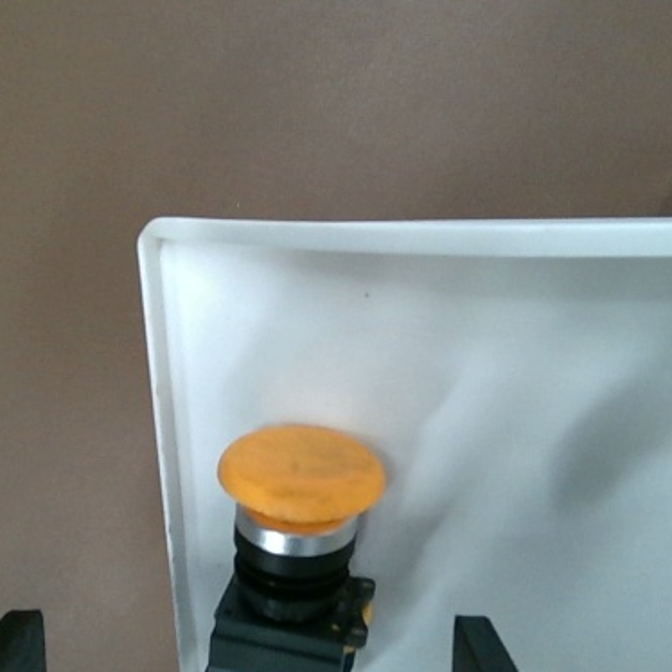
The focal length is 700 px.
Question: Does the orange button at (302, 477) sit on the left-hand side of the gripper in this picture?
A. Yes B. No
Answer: B.

